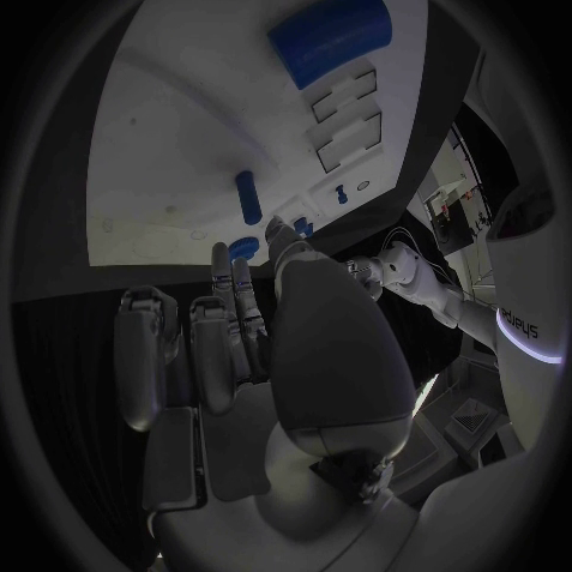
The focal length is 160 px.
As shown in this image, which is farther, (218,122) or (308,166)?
(308,166)

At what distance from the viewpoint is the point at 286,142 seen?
0.13 m

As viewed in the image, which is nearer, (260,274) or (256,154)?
(256,154)

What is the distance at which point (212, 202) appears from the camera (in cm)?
14.1

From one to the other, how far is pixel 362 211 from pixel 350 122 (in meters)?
0.30

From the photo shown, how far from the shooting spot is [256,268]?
491mm

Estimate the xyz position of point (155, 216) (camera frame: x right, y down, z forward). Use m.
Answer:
(-0.121, -0.052, 0.115)

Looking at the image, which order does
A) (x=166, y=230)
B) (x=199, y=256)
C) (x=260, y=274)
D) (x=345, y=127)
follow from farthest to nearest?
(x=260, y=274)
(x=199, y=256)
(x=166, y=230)
(x=345, y=127)

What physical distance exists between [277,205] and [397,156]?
0.20m

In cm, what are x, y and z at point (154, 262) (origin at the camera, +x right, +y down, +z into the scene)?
(-20.7, -3.0, 20.2)

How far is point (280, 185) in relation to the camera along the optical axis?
0.18m

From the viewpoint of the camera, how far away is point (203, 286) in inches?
16.08

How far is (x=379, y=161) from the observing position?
17.8 centimetres

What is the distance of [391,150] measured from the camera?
16.6cm

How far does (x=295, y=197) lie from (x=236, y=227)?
9.3 cm

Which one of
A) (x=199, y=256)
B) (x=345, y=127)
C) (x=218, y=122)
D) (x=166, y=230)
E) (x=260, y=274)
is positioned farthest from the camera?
(x=260, y=274)

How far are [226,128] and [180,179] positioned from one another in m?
0.05

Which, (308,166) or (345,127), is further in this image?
(308,166)

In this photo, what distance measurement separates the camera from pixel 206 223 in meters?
0.17

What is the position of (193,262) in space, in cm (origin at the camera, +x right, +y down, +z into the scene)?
(-17.0, -3.6, 26.7)

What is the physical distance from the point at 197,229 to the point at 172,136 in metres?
0.13

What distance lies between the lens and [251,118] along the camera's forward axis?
0.307 feet
